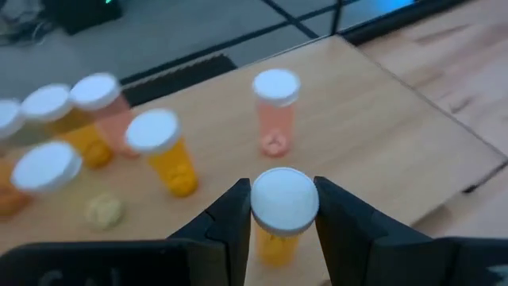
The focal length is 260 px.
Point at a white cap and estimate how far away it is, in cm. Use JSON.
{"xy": [284, 199], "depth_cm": 9.4}
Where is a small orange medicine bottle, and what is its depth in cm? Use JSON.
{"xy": [154, 138], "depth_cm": 12.9}
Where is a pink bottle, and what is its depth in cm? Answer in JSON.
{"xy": [275, 84], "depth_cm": 15.2}
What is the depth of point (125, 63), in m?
1.802
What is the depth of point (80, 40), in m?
2.022
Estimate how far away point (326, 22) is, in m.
1.973
